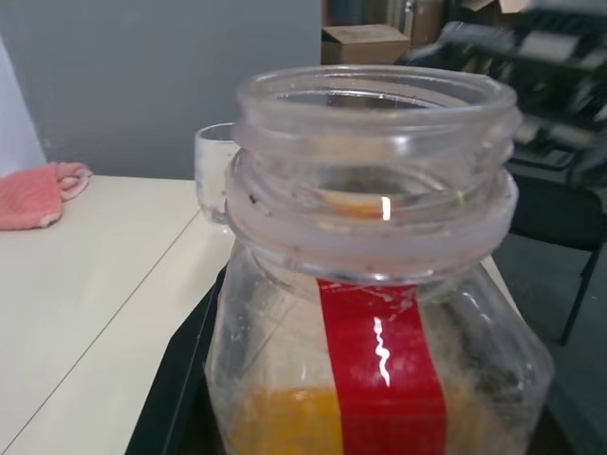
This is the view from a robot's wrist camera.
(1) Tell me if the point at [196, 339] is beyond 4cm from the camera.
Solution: yes
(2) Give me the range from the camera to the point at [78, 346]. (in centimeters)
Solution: 32.2cm
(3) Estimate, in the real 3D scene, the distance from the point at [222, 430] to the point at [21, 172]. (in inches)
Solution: 28.4in
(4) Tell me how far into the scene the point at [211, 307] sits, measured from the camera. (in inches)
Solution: 2.8in
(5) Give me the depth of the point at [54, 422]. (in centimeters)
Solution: 26.1cm
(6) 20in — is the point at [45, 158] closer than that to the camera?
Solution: no
